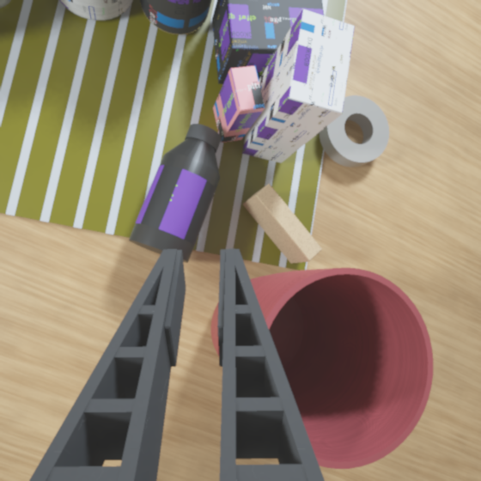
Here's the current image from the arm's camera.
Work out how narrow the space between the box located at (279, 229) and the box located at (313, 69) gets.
1.4 in.

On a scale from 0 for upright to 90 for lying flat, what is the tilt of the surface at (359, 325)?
2 degrees.

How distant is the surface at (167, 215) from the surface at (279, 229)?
3.9 in.

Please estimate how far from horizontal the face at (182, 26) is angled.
90 degrees.

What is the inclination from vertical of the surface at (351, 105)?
90 degrees.

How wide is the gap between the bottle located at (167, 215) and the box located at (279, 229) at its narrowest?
1.2 in.

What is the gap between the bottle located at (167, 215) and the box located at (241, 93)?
0.3 in.

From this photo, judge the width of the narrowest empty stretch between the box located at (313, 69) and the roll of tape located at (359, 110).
1.4 in.

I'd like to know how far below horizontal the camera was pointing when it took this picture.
76 degrees.

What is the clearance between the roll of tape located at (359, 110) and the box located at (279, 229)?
3.5 in.

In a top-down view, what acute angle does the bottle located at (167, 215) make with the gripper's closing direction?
69 degrees.

